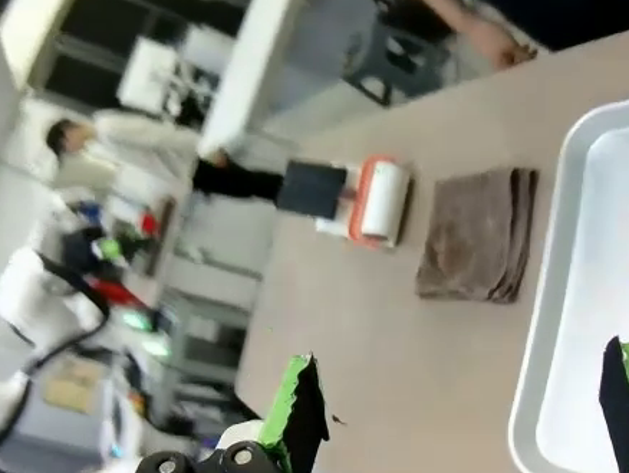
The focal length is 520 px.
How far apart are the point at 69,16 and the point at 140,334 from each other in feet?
15.35

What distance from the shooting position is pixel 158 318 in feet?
8.37

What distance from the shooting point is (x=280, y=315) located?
0.99 m

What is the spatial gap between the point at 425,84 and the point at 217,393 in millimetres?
1696

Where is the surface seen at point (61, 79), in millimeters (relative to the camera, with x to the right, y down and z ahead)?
(-2894, -1718, 5281)

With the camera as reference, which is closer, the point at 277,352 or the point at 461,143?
the point at 461,143

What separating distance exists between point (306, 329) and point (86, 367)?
8.030 ft

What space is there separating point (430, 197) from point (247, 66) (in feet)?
4.85

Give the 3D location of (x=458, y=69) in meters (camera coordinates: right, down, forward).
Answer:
(0.579, -0.674, 1.992)

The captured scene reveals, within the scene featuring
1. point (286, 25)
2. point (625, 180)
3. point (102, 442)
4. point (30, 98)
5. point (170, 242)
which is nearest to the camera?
point (625, 180)

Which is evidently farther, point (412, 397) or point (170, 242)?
point (170, 242)

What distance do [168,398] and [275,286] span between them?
1.47 m

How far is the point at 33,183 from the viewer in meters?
5.10

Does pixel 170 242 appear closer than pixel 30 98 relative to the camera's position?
Yes

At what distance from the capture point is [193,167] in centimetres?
240.0

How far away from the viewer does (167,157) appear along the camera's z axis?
243.8cm

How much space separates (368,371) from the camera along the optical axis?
0.69 m

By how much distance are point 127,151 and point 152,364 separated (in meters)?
1.00

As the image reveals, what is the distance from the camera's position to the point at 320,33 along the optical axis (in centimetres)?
365.9

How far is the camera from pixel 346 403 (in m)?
0.71

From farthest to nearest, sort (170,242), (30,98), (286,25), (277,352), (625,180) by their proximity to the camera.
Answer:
(30,98) → (170,242) → (286,25) → (277,352) → (625,180)

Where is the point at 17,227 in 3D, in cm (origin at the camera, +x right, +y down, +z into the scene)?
(-318.1, -5.8, 500.9)

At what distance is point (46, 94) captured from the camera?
519.5cm
